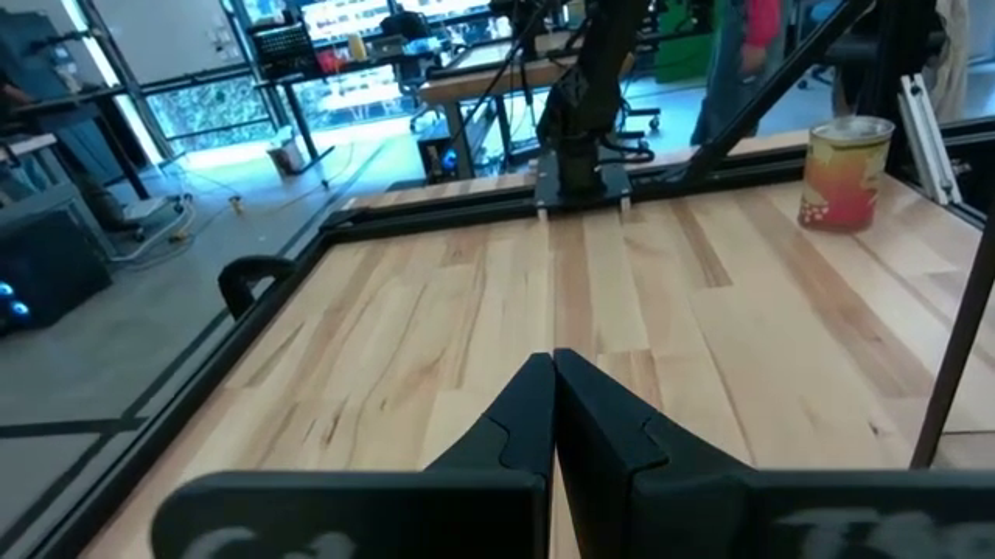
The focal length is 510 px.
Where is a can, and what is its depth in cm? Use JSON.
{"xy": [848, 140], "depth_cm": 45.4}
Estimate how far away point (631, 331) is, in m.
0.43
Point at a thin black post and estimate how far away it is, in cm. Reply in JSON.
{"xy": [949, 387], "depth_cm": 22.8}
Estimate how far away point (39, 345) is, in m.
2.40
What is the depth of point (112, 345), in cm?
227.0
